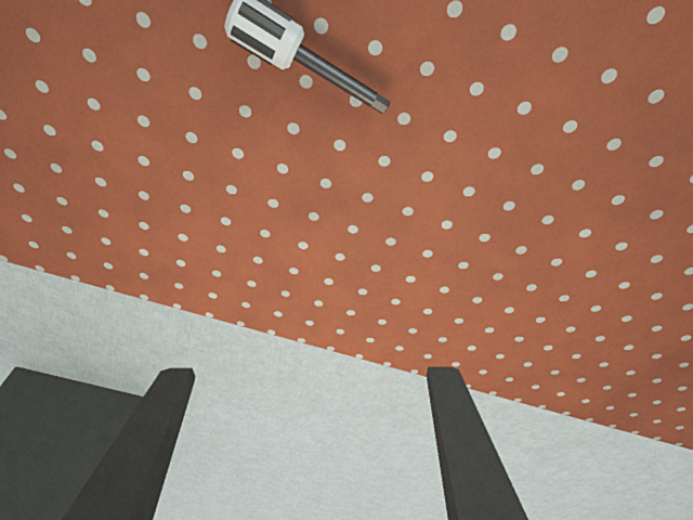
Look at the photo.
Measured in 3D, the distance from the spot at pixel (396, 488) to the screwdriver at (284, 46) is 2.70 m.
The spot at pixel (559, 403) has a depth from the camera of 0.52 m.
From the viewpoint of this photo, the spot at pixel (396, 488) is 2.47 m away.
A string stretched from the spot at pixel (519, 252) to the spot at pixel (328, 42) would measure 0.23 m.
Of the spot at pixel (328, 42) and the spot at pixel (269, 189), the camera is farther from the spot at pixel (269, 189).
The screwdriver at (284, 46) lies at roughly 0.24 m from the camera.
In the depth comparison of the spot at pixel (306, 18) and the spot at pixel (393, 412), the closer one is the spot at pixel (306, 18).
